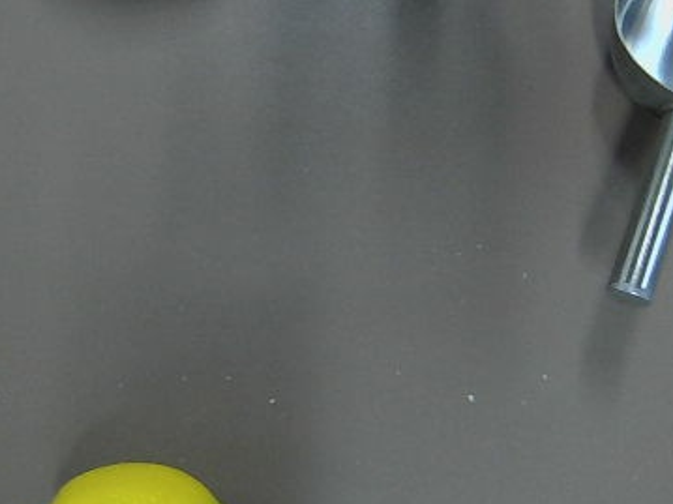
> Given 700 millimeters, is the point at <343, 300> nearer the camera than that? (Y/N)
Y
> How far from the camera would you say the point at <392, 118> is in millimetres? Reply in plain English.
Maybe 450 millimeters.
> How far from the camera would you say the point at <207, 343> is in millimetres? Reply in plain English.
I'd say 437 millimeters.
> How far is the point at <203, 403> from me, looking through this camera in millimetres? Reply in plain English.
433 millimeters, roughly.
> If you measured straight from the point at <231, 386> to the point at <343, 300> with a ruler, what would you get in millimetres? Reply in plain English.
My estimate is 71 millimeters.
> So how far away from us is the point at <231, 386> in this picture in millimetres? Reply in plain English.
That's 434 millimeters.
